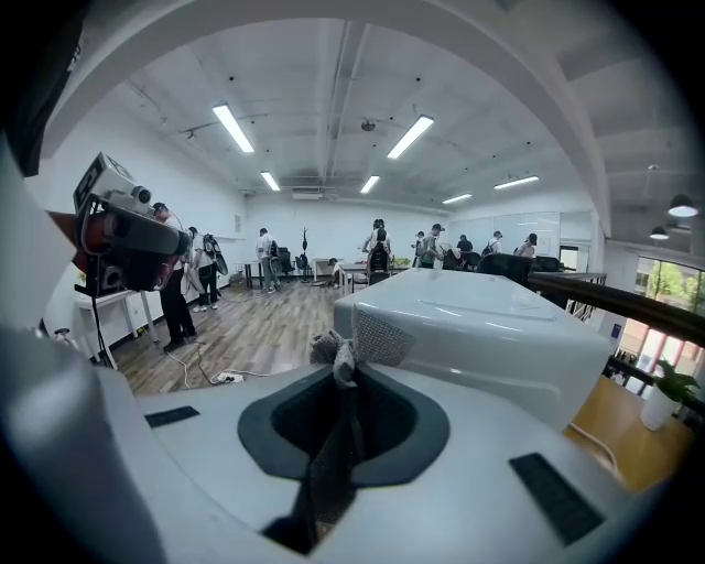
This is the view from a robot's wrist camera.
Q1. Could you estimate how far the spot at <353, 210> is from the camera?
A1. Its depth is about 5.489 m.

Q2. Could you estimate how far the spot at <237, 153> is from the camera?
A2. Its depth is about 2.833 m.

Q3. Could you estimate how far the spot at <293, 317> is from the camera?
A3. Its depth is about 2.589 m.

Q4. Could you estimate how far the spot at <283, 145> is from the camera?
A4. Its depth is about 3.033 m.

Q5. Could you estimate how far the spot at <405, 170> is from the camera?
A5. Its depth is about 4.337 m.

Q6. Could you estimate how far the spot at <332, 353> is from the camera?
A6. Its depth is about 0.108 m.

